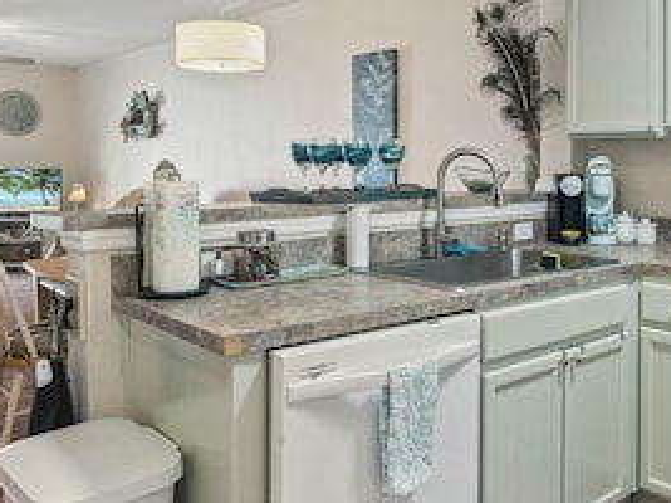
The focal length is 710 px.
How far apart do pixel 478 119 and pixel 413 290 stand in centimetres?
220

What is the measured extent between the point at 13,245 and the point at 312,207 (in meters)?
7.39

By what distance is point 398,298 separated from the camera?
1.91 metres

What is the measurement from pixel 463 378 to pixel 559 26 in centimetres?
204

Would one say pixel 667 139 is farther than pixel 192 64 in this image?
No

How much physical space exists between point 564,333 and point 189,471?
1.14m

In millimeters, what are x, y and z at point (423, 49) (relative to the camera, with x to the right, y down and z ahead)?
(555, -1266, 4256)

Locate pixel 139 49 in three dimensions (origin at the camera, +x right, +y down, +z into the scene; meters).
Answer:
(-2.10, -2.24, 7.85)

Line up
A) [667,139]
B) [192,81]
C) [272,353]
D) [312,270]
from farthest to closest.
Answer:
[192,81] → [667,139] → [312,270] → [272,353]

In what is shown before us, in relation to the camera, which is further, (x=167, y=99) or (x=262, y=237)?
(x=167, y=99)

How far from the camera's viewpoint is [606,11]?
2.78 m

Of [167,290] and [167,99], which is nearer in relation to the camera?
[167,290]

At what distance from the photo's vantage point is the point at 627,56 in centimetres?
275

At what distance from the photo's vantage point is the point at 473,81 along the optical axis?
13.0 ft

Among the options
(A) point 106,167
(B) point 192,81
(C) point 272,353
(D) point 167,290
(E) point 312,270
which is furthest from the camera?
(A) point 106,167

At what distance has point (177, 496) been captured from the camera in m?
1.88

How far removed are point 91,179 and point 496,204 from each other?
7.57 metres

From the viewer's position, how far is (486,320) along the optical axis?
6.53ft

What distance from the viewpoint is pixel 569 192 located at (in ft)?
9.63

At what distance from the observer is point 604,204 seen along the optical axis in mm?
2926

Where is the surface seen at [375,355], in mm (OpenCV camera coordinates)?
(105, 238, 1733)

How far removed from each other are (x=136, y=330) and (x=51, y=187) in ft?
25.8

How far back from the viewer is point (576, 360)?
224 cm
